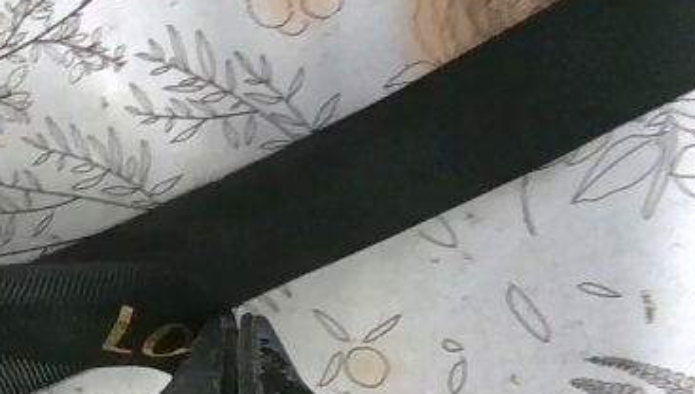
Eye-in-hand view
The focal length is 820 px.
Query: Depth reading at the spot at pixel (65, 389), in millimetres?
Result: Roughly 192 mm.
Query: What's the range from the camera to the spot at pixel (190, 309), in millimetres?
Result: Roughly 169 mm from the viewpoint.
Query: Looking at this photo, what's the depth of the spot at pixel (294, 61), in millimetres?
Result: 164 mm from the camera.
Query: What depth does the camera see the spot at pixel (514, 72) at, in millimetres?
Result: The spot at pixel (514, 72) sits about 155 mm away.
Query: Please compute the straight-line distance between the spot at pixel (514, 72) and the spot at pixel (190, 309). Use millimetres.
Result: Roughly 79 mm.
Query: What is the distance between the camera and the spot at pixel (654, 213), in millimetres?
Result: About 156 mm from the camera.
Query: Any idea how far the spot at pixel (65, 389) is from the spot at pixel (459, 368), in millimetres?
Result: Close to 95 mm.
